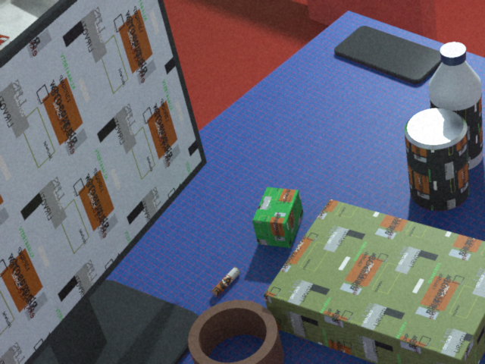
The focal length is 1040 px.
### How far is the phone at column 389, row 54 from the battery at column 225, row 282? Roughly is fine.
~0.5 m.

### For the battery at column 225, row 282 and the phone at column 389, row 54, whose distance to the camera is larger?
The phone.

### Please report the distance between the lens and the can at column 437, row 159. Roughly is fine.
~1.2 m.

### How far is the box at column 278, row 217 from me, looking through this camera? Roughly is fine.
~1.3 m.

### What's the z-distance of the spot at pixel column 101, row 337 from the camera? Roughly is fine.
~1.2 m.

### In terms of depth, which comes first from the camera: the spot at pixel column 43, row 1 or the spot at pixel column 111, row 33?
The spot at pixel column 111, row 33.

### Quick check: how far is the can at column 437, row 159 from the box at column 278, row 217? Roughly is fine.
~0.2 m.

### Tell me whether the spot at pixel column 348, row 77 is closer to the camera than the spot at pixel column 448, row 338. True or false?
False.

